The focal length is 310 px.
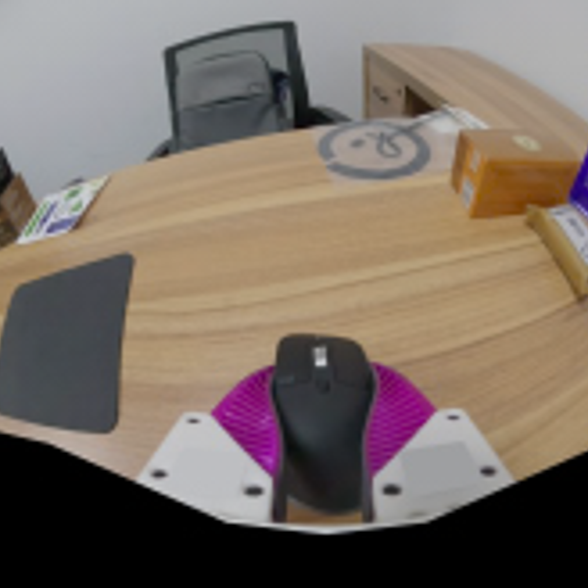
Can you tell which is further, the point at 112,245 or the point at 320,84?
the point at 320,84

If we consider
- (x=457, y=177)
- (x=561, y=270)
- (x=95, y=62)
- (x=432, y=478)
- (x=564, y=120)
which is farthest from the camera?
(x=95, y=62)

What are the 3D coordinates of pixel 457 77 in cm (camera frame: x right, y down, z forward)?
(42.4, -56.3, 59.7)

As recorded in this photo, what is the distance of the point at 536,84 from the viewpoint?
58.4 cm

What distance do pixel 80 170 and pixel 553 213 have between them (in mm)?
2137

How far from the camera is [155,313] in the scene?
27.7 centimetres

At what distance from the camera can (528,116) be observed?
0.44 m

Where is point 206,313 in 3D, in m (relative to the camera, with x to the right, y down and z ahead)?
(-0.077, 0.019, 0.270)

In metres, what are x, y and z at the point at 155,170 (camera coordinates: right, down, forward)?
(-0.229, -0.190, 0.445)

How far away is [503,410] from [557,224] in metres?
0.20

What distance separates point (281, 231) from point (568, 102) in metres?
0.92

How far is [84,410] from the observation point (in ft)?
0.72

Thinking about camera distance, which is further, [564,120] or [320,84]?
[320,84]

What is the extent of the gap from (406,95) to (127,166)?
1.56m

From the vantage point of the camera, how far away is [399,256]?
277 millimetres

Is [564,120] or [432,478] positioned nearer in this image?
[432,478]

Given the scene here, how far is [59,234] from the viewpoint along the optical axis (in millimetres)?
386

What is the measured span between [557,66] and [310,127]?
823mm

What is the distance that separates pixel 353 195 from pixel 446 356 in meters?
0.21

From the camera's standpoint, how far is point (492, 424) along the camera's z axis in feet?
0.58

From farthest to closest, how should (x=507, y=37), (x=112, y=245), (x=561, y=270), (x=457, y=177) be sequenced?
(x=507, y=37)
(x=112, y=245)
(x=457, y=177)
(x=561, y=270)

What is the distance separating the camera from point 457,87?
1.762 feet

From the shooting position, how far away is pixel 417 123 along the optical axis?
1.376 ft
